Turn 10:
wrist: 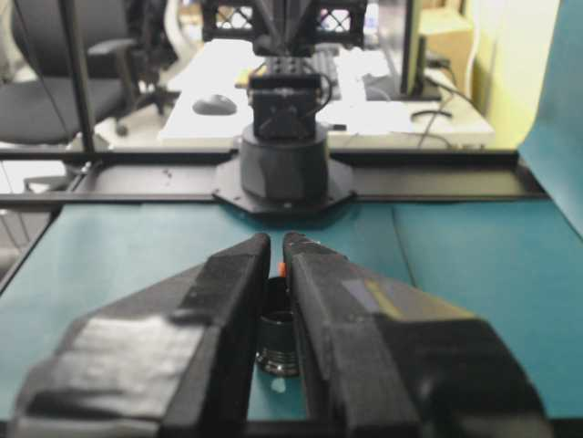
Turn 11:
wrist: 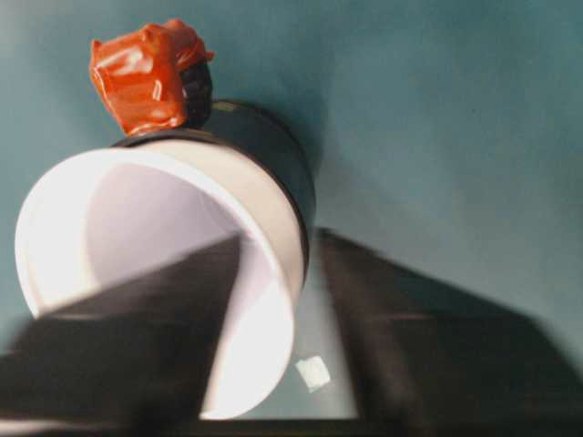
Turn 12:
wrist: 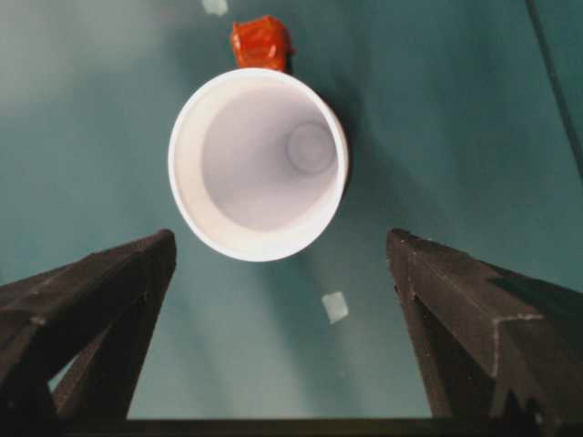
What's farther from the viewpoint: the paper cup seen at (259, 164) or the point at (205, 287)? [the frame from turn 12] point at (205, 287)
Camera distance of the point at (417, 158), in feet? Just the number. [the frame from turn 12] 1
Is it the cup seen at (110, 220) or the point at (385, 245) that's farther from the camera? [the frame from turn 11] point at (385, 245)
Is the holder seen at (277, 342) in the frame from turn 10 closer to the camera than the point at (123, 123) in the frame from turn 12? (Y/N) N
